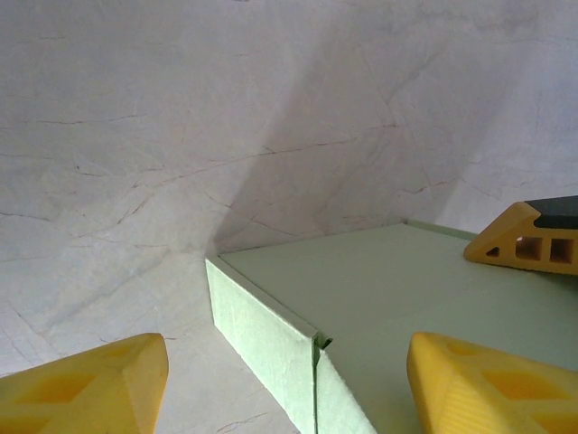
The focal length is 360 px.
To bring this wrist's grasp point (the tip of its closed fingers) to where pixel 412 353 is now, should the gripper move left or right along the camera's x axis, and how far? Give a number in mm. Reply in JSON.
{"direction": "right", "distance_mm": 32}

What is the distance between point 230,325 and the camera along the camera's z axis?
175 mm

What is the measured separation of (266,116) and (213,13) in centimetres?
5.7

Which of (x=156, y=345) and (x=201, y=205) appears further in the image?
(x=201, y=205)

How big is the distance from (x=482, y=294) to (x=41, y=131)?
7.83 inches

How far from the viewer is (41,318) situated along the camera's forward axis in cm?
15.6

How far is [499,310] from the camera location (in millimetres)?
137

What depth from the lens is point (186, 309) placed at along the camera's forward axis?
18.8 centimetres

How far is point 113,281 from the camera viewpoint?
16.9cm

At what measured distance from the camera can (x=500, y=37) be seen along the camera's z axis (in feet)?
0.952

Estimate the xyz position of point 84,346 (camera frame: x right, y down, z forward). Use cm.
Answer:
(-9.4, 6.1, 16.6)

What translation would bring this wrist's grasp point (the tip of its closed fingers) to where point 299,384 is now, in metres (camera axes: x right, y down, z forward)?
(0.005, 0.023, 0.030)

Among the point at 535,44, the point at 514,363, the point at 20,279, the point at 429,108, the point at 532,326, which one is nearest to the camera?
the point at 514,363

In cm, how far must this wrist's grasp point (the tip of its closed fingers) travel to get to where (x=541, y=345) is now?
8.8

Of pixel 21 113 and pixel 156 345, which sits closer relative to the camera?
pixel 156 345

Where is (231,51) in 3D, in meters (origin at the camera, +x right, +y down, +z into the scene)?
(-0.027, -0.087, 0.184)

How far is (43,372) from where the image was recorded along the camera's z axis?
7.0 cm

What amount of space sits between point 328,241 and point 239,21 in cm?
13.1

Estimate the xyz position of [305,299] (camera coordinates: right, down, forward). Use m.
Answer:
(0.009, 0.033, 0.146)

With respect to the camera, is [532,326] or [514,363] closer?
[514,363]

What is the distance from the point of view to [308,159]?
21.4cm

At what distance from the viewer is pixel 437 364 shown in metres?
0.077

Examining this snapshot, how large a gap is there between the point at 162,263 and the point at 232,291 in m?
0.042

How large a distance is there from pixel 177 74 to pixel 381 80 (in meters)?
0.134

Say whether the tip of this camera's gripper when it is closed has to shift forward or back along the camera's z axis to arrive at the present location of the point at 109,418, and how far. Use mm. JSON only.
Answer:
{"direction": "back", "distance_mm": 28}

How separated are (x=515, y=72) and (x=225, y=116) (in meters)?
0.271

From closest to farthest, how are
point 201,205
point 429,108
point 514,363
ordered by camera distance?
point 514,363, point 201,205, point 429,108
